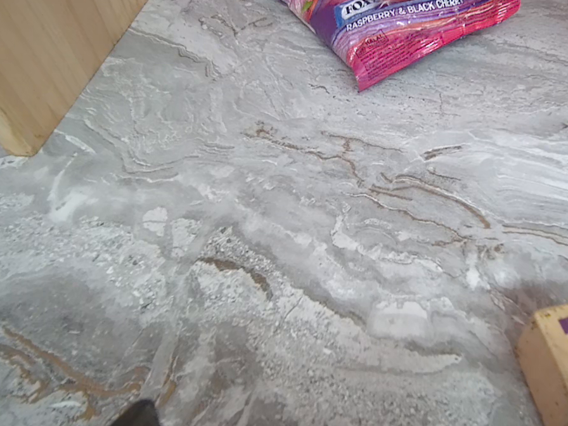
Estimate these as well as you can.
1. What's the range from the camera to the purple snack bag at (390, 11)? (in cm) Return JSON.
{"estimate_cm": 24}
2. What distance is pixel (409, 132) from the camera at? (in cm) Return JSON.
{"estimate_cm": 23}
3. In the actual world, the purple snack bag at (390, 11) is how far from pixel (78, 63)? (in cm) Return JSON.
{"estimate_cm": 19}
